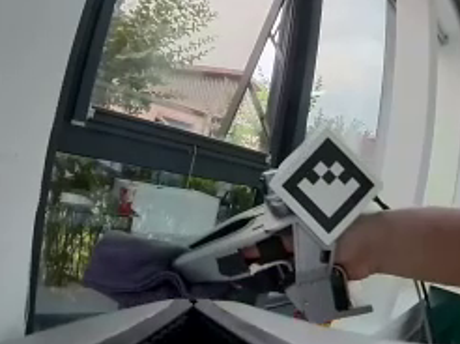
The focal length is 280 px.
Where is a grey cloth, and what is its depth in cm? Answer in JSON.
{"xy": [128, 268], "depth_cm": 25.4}
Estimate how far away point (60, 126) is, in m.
0.60
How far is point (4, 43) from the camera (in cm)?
32.5
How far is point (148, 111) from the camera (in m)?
0.80
